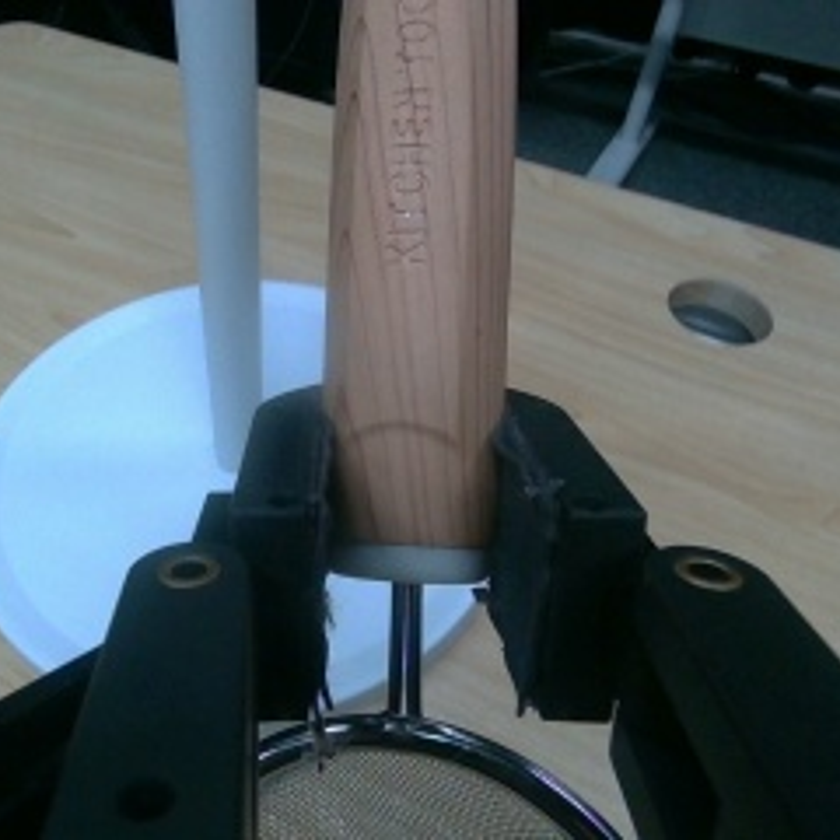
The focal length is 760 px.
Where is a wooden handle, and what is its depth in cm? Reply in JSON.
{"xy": [425, 110], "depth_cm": 9.2}
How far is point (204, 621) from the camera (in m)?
0.064
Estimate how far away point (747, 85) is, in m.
1.828
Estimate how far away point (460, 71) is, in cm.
9.2
